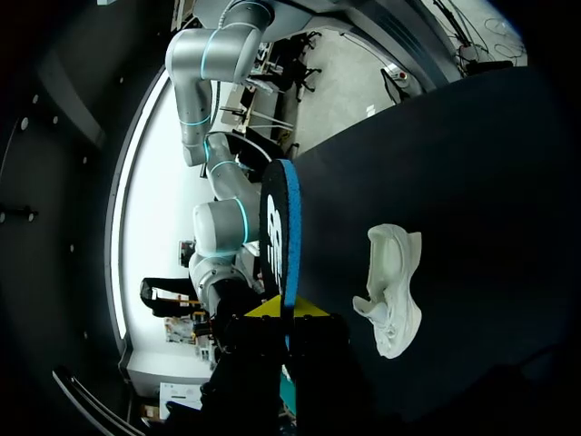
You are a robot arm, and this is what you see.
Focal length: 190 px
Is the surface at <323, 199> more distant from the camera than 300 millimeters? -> Yep.
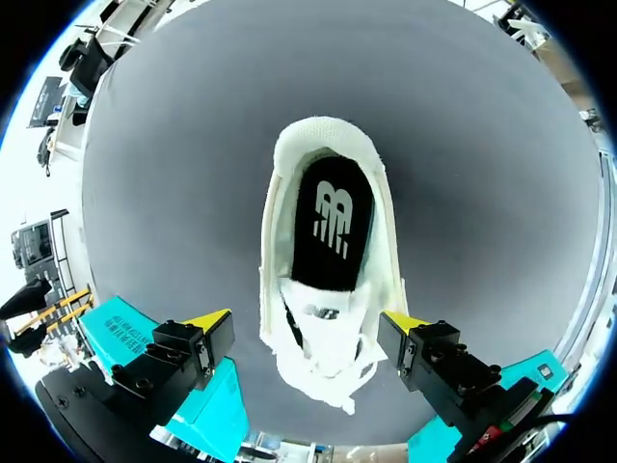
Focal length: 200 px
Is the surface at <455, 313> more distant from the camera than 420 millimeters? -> Nope.
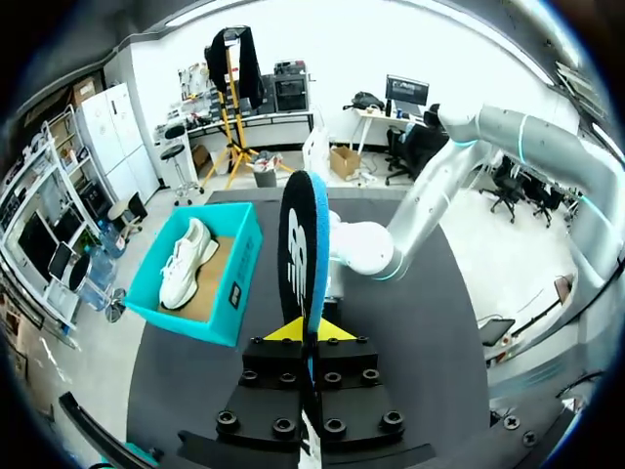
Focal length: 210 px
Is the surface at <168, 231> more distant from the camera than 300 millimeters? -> Yep.
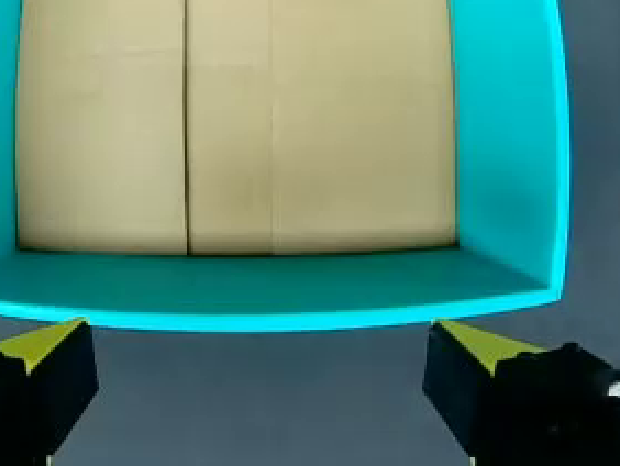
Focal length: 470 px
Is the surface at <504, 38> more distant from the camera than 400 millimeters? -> Nope.
